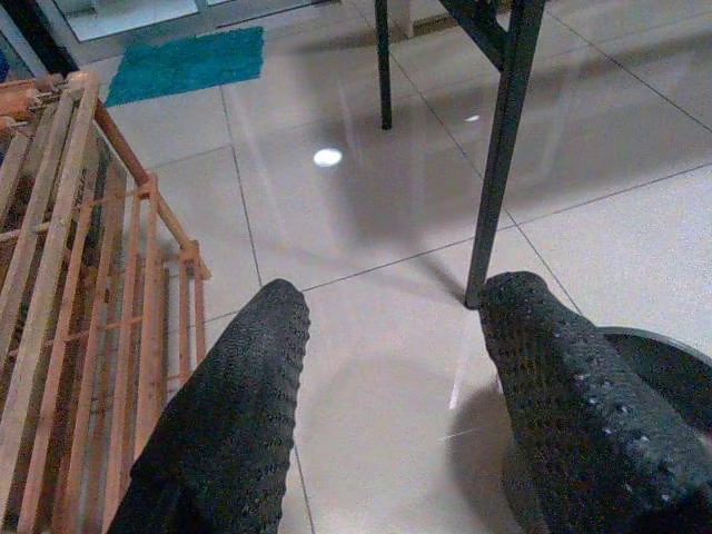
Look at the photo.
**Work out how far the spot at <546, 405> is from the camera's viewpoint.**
Roughly 0.065 meters

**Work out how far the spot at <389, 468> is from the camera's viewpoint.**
Roughly 0.713 meters

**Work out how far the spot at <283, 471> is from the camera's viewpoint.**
Roughly 0.073 meters

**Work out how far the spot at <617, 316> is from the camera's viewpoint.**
Roughly 0.825 meters

